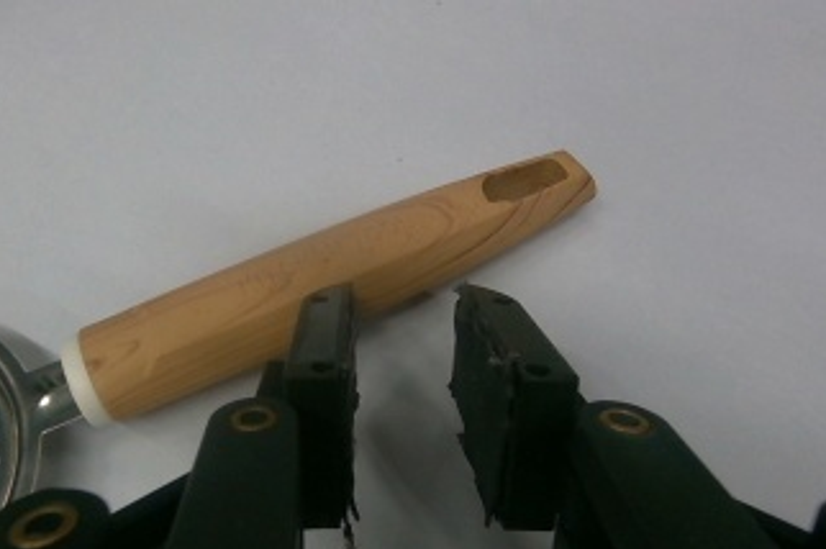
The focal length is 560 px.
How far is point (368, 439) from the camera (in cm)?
11.9
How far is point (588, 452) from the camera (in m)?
0.07
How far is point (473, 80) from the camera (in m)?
0.17
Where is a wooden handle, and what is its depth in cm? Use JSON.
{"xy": [214, 327], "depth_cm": 10.8}
